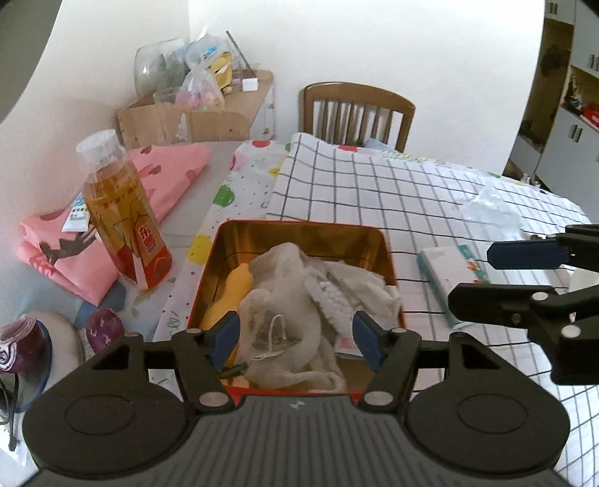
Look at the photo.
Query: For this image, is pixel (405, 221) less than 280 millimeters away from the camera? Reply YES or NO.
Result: NO
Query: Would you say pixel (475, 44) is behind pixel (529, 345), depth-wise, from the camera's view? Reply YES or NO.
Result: YES
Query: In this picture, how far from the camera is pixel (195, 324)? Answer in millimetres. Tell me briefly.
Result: Roughly 226 millimeters.
